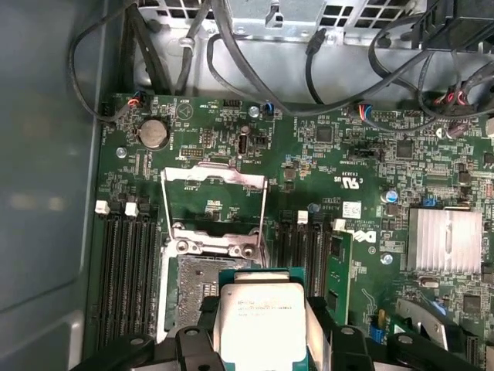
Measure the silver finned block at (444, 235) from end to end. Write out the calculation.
Actual span ≈ 4.2 cm
Endpoints: (443, 273), (446, 209)
Span in the image = sqrt((446 - 443)^2 + (273 - 209)^2) = 64 px
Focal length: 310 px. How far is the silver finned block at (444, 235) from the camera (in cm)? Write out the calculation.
Depth = focal length * actual span / span in the image = 310 * 4.2 / 64 = 20.3 cm
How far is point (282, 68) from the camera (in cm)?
23.7
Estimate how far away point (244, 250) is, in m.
0.209
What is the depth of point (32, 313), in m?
0.167
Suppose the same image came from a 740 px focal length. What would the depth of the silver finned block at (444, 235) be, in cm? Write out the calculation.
Depth = focal length * actual span / span in the image = 740 * 4.2 / 64 = 48.6 cm
